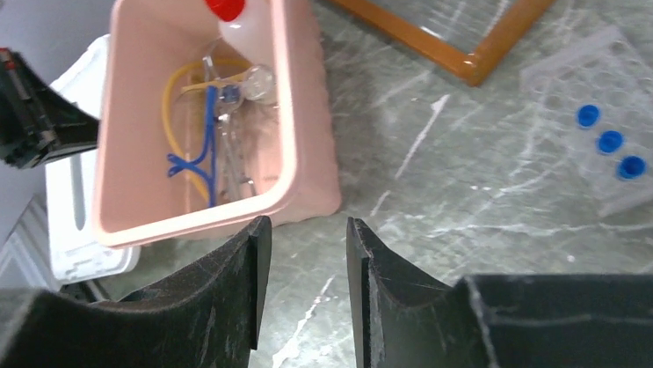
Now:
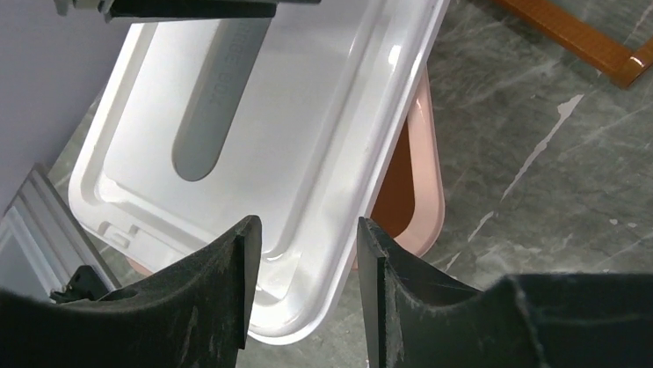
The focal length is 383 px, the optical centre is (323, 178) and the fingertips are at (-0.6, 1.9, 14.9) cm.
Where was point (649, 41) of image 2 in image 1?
[479, 47]
